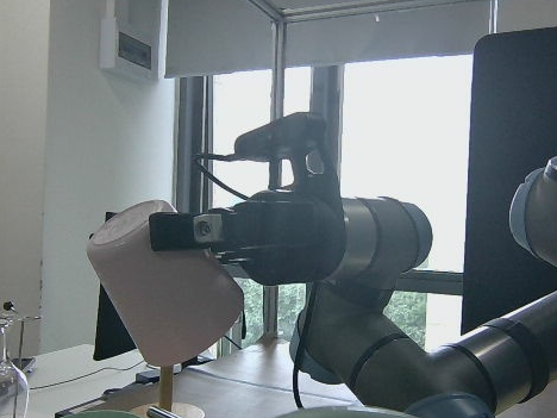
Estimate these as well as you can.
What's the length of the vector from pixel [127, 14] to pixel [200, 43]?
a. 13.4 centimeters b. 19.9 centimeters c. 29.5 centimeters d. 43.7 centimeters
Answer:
d
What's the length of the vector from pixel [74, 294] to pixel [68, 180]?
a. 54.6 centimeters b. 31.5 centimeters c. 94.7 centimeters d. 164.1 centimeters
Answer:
a
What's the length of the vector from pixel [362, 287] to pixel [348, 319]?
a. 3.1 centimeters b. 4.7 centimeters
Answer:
a
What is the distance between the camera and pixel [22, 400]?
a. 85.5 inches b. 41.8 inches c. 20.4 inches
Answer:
b
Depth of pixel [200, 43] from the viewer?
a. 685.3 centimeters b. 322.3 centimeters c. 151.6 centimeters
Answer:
b
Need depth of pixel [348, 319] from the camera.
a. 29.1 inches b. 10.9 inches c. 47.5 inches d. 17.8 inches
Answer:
d
